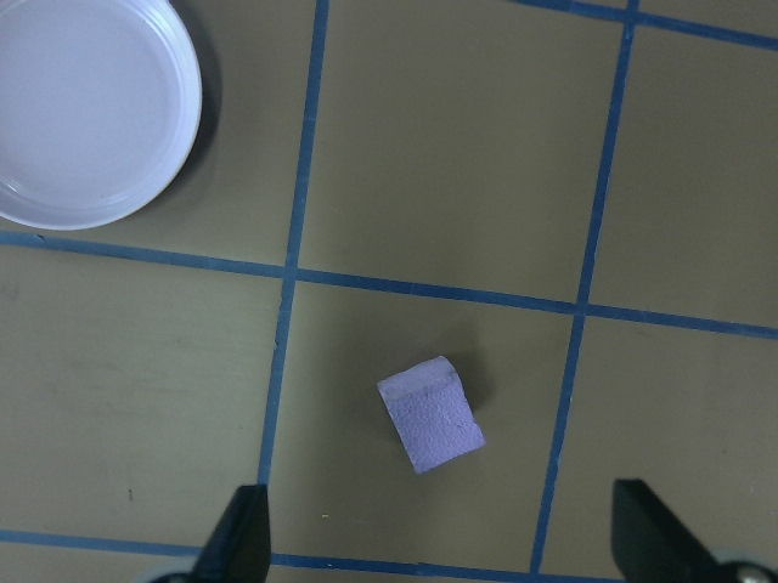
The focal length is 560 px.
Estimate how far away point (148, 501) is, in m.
0.452
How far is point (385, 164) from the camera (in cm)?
44.4
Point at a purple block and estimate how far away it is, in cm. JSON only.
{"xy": [426, 401], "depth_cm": 40.0}
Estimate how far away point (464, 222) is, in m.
0.454
